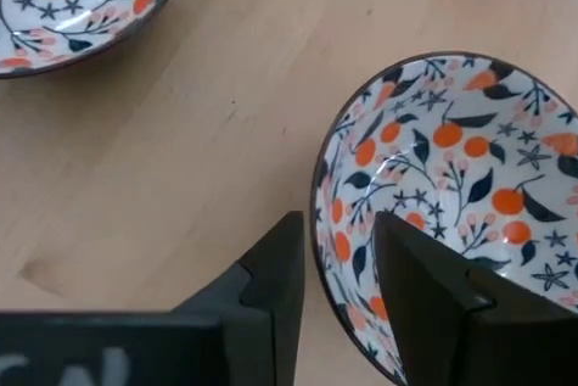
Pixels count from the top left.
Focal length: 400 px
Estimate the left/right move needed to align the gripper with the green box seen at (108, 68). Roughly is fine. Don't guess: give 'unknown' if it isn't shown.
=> unknown
